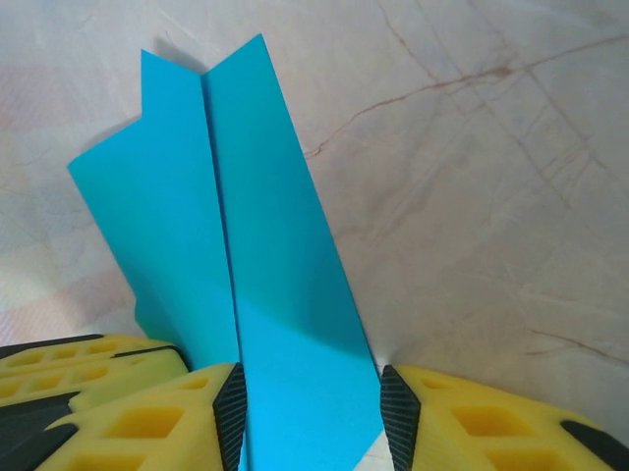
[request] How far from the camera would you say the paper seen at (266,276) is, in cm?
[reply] Maybe 10.4 centimeters.
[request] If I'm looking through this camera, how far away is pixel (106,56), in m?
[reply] I'd say 0.112 meters.
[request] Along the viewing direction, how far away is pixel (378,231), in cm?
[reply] That's 8.0 centimeters.
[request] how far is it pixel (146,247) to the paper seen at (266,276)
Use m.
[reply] About 0.054 meters.
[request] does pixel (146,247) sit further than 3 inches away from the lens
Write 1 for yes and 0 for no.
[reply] 1
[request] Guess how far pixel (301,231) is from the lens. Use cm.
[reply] 9.1 centimeters.
